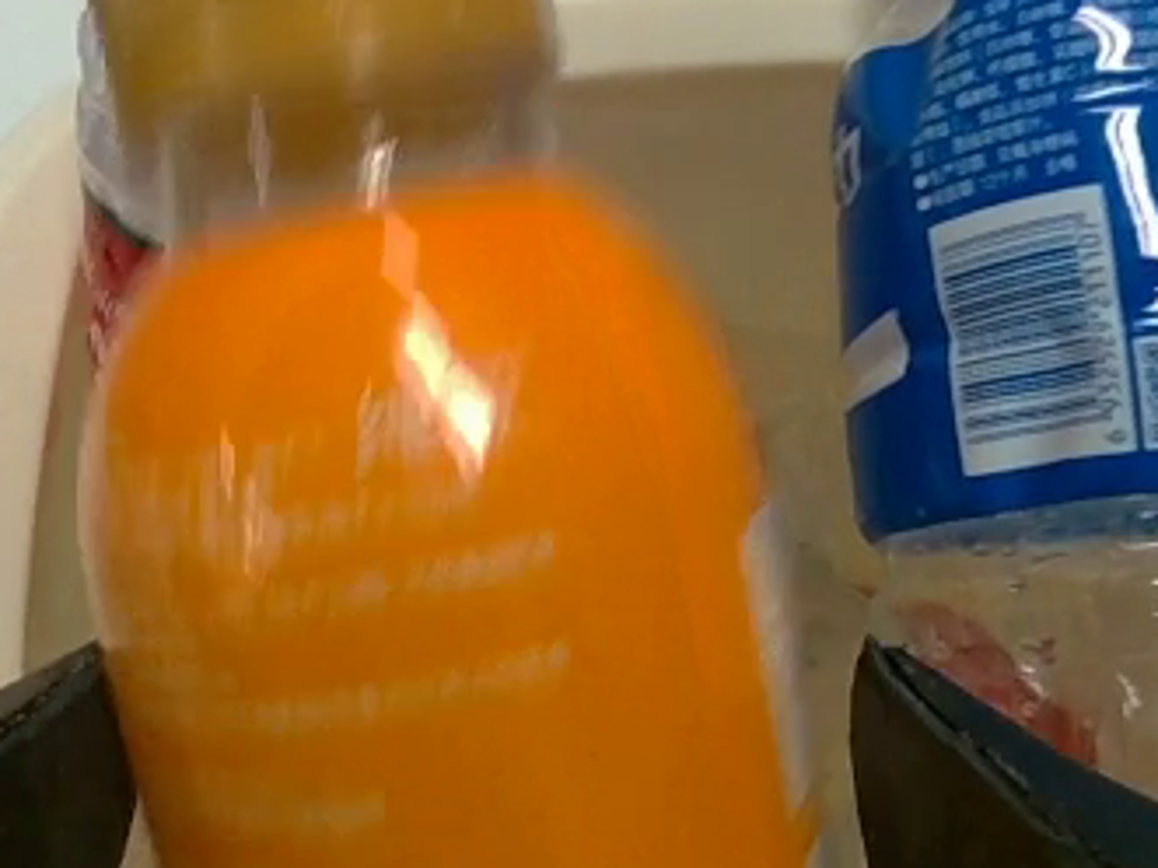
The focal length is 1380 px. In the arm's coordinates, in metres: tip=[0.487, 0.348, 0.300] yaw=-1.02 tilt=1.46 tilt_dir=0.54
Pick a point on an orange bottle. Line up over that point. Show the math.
Orange bottle: at (449, 712)
Going straight down, the gripper lands at: (495, 673)
Error right in the picture ≈ -0.005 m
Error up in the picture ≈ -0.019 m
Picture right, in the arm's axes = (cos(yaw), sin(yaw)) = (cos(-1.02), sin(-1.02)) = (0.523, -0.852)
Picture up, in the arm's axes = (-sin(yaw), cos(yaw)) = (0.852, 0.523)
Move = error right × picture right + error up × picture up = -0.005 × (0.523, -0.852) + (-0.019) × (0.852, 0.523) = (-0.019, -0.006) m
Target = tip + move = (0.487, 0.348) + (-0.019, -0.006) = (0.468, 0.342) m
Distance to move = √((-0.019)² + (-0.006)²) = 0.01992 m
Lined up before the move (within 0.02 m)? 0.01992 < 0.02, so yes
